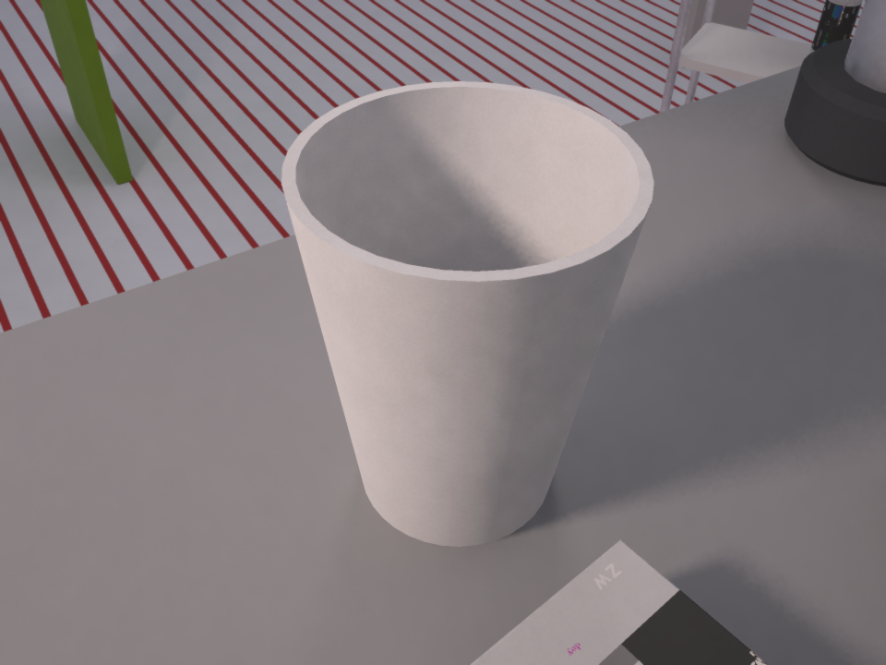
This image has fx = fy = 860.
1. Range to the cup @ [463, 344]? Measure in centimetres. Format: JSON
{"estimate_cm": 17.3}
2. Range to the spot at [405, 43]? Measure in centimetres. Format: JSON
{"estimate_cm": 208.2}
3. Range to the spot at [505, 543]? Measure in centimetres. Format: JSON
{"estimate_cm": 23.9}
4. Range to the spot at [872, 598]? Measure in centimetres. Format: JSON
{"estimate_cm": 22.8}
5. Range to the spot at [550, 550]? Measure in centimetres. Format: JSON
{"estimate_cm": 23.8}
